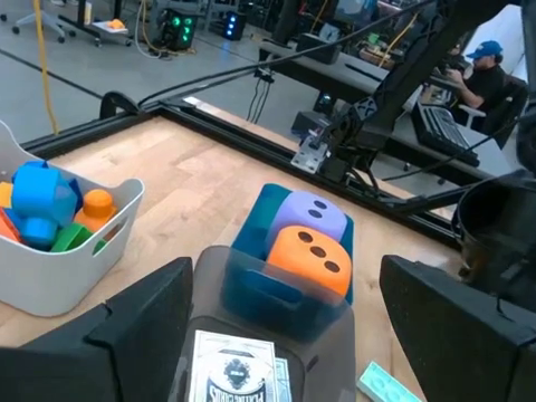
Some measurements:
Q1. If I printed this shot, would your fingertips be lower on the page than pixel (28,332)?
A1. no

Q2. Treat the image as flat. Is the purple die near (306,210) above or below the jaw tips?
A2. above

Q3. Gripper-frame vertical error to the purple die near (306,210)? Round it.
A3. 9 centimetres down

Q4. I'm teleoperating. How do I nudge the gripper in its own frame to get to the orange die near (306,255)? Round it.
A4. 4 centimetres right, 11 centimetres down, 21 centimetres forward

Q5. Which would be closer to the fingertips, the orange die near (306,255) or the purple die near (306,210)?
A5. the orange die

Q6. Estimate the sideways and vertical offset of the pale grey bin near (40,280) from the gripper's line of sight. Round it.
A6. 17 centimetres left, 9 centimetres down

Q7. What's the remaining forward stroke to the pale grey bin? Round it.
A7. approximately 14 centimetres

